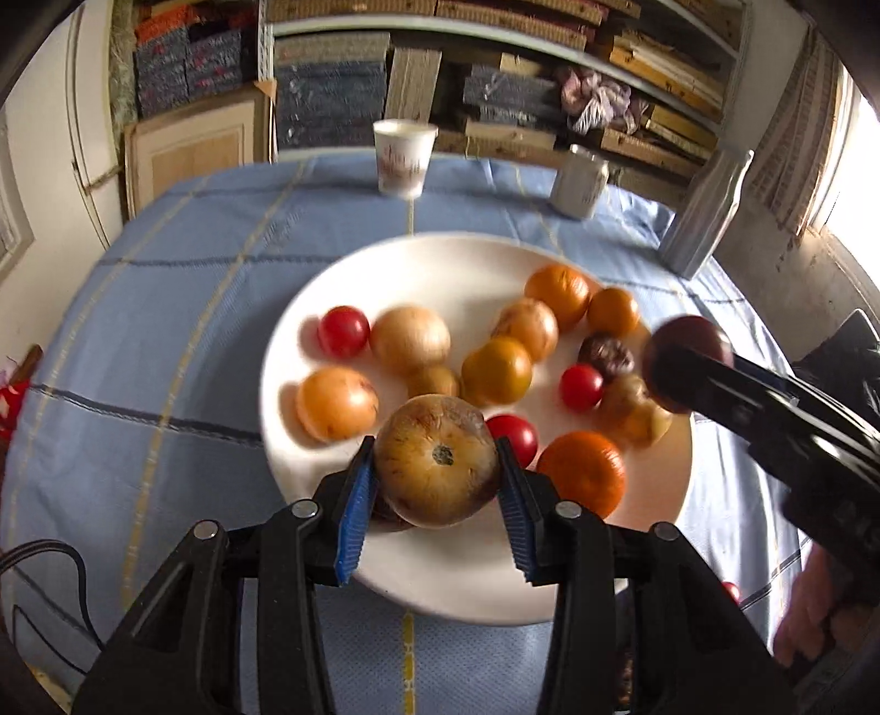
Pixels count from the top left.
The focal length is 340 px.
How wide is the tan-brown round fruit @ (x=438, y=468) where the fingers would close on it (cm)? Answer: roughly 3.8 cm
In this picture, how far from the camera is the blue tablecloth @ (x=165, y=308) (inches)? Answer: roughly 8.4 in
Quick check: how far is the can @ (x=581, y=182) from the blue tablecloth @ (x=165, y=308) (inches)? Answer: roughly 18.1 in
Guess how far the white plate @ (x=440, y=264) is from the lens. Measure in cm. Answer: roughly 24.7 cm
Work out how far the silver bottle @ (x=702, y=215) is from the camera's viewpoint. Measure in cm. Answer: roughly 29.3 cm
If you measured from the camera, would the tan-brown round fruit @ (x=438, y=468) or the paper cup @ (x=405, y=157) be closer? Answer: the tan-brown round fruit
